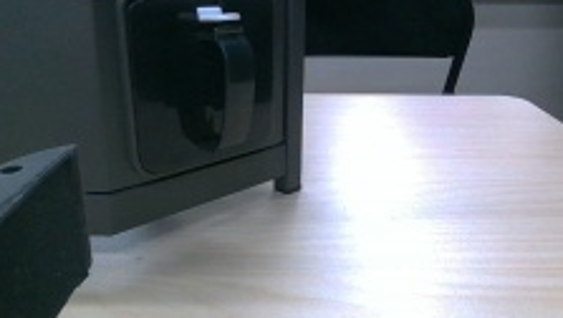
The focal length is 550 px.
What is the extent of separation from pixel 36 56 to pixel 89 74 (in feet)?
0.060

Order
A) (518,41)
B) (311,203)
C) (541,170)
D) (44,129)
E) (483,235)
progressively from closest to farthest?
(44,129), (483,235), (311,203), (541,170), (518,41)

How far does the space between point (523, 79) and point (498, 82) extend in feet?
0.231

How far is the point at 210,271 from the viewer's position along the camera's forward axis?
19.8 cm

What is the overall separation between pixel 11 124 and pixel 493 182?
0.219 meters

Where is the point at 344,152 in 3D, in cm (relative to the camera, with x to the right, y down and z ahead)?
(3.7, -0.4, 31.9)

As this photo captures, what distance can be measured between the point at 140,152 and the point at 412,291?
0.105 m

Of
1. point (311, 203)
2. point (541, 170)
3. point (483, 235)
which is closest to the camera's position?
point (483, 235)

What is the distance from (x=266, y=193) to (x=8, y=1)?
0.448 ft

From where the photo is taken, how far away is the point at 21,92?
18.5 cm

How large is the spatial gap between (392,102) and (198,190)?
251 millimetres

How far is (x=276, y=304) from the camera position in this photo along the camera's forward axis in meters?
0.180

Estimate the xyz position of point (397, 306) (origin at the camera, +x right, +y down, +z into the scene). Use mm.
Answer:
(38, 47, 179)

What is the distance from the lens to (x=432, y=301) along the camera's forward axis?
181mm

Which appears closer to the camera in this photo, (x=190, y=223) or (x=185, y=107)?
(x=185, y=107)

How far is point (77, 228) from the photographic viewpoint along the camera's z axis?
94mm

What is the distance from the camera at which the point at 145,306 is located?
179 millimetres

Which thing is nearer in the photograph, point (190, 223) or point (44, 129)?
point (44, 129)

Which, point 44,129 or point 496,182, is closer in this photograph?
point 44,129

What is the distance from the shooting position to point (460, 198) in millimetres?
258

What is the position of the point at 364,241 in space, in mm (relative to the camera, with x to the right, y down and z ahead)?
(33, 32, 220)

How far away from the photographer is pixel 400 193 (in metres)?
0.264

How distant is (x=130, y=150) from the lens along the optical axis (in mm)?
193
